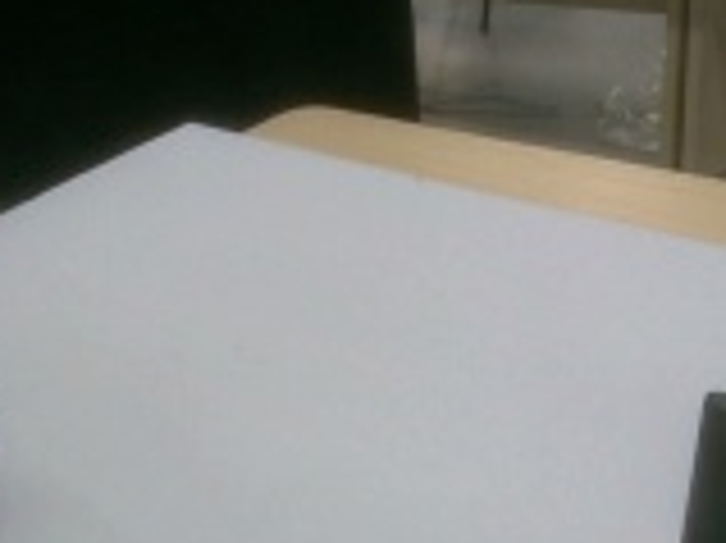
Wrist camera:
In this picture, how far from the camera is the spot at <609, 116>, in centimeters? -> 211.5 centimeters
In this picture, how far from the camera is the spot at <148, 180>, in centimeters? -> 57.2 centimeters
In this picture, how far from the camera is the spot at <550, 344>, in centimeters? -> 38.4 centimeters
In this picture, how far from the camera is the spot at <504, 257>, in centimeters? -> 44.6 centimeters
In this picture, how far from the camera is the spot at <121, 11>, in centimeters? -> 144.1 centimeters
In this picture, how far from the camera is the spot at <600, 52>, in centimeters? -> 243.0 centimeters
